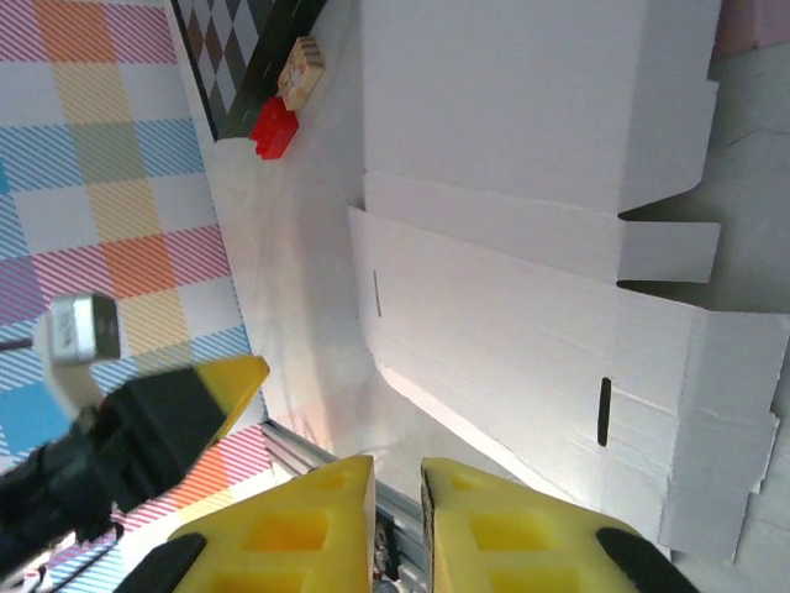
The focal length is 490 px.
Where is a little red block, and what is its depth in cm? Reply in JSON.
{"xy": [275, 129], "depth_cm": 44.5}
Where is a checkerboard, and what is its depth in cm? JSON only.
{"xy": [237, 40], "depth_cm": 41.2}
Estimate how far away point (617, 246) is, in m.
0.220
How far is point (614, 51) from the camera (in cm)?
19.9
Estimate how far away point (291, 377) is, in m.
0.641
